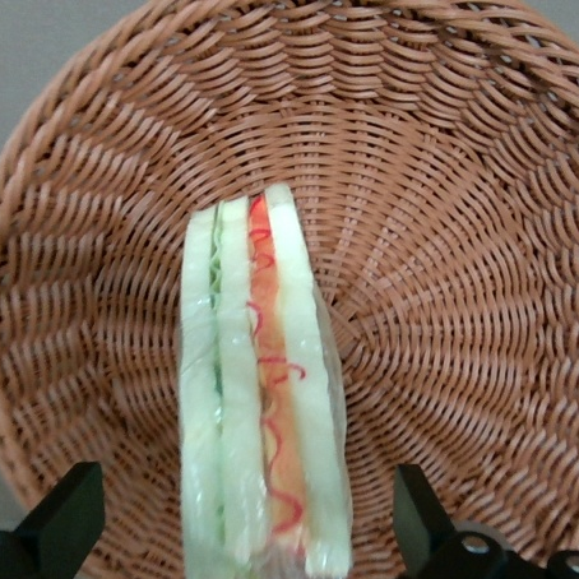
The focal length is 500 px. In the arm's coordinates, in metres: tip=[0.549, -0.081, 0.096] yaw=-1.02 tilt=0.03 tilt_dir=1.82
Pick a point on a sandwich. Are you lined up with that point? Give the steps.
Sandwich: pixel (260, 408)
Where the gripper would land: (252, 471)
Offset right in the picture ≈ 0.003 m
Offset up in the picture ≈ 0.024 m
Picture right, in the arm's axes = (cos(yaw), sin(yaw)) = (cos(-1.02), sin(-1.02)) = (0.523, -0.852)
Picture up, in the arm's axes = (-sin(yaw), cos(yaw)) = (0.852, 0.523)
Move = offset right × picture right + offset up × picture up = 0.003 × (0.523, -0.852) + 0.024 × (0.852, 0.523) = (0.022, 0.010) m
Target = tip + move = (0.549, -0.081) + (0.022, 0.010) = (0.571, -0.071) m
Length of the move = √(0.022² + 0.010²) = 0.024 m
Lined up (within 0.02 m)? 0.024 ≥ 0.02, so no
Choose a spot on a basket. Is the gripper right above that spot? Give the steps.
Basket: pixel (490, 255)
Where the gripper would land: (252, 471)
Offset right in the picture ≈ 0.104 m
Offset up in the picture ≈ 0.065 m
Picture right, in the arm's axes = (cos(yaw), sin(yaw)) = (cos(-1.02), sin(-1.02)) = (0.523, -0.852)
Picture up, in the arm's axes = (-sin(yaw), cos(yaw)) = (0.852, 0.523)
Move = offset right × picture right + offset up × picture up = 0.104 × (0.523, -0.852) + 0.065 × (0.852, 0.523) = (0.110, -0.055) m
Target = tip + move = (0.549, -0.081) + (0.110, -0.055) = (0.659, -0.136) m
Length of the move = √(0.110² + (-0.055)²) = 0.123 m
Lined up (within 0.02 m)? 0.123 ≥ 0.02, so no
